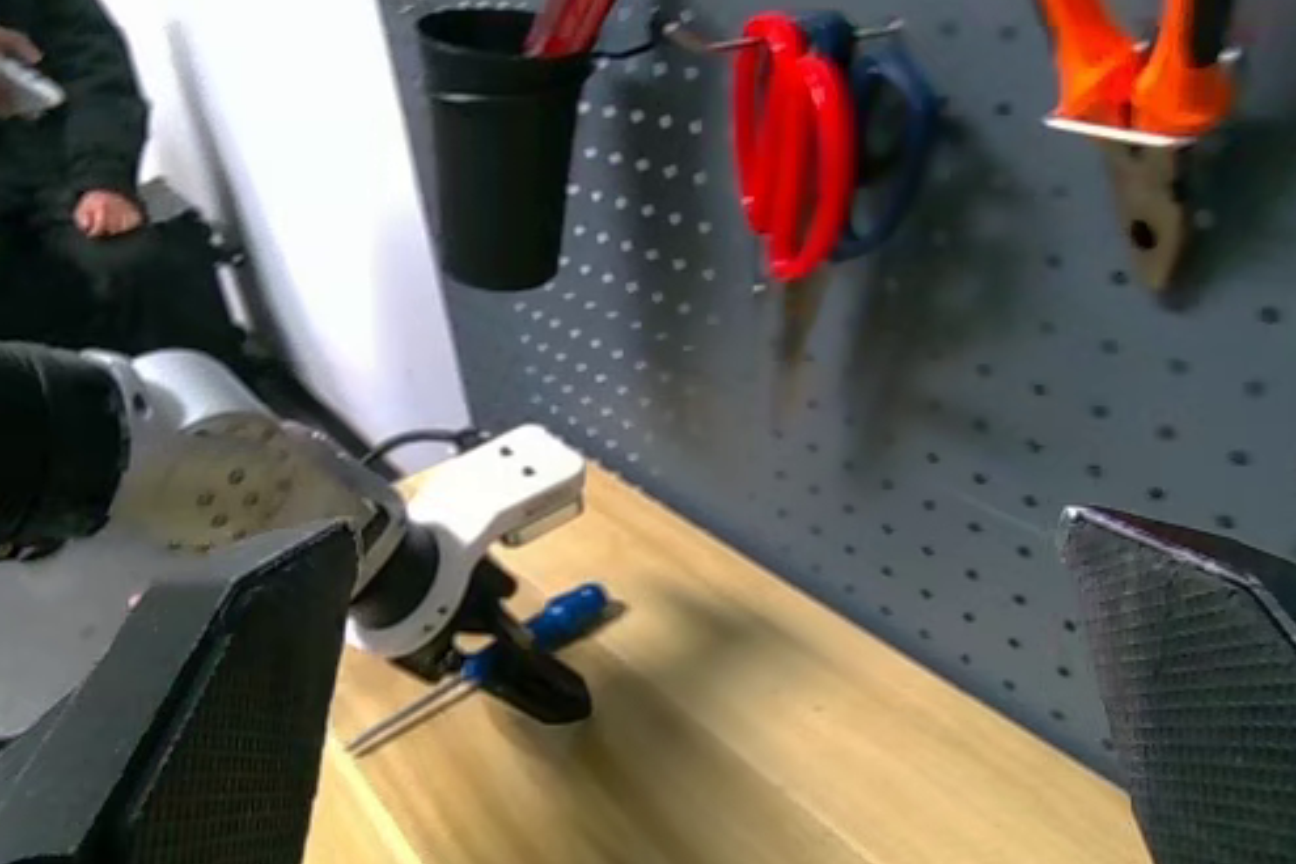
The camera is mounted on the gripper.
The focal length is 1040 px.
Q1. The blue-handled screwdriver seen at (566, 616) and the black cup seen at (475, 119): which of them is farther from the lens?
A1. The blue-handled screwdriver is further away.

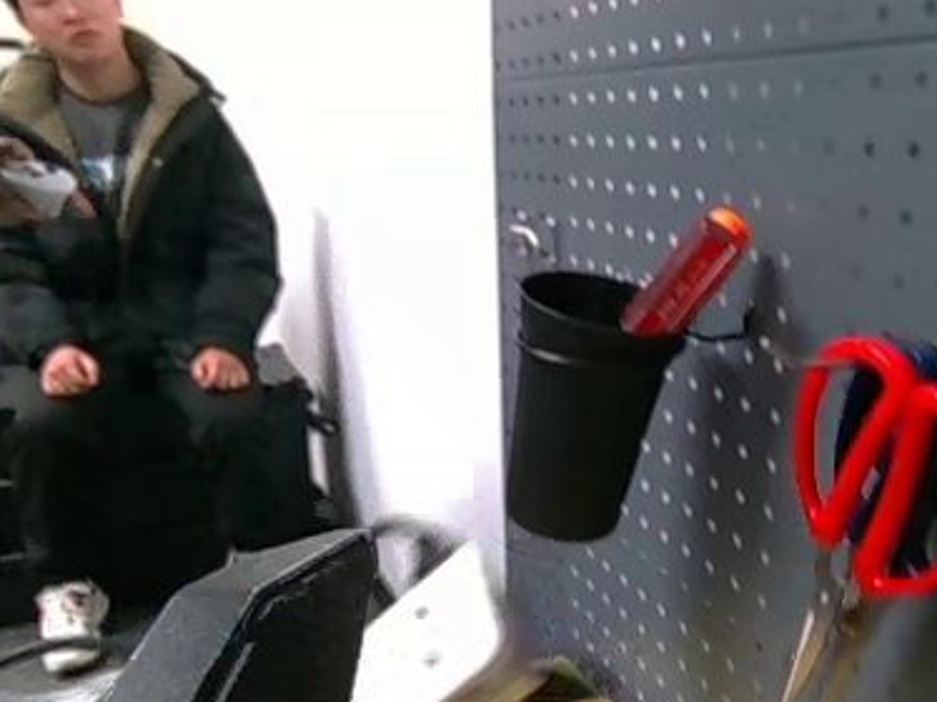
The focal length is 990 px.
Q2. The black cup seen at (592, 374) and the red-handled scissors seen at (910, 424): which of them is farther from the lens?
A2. The black cup is further away.

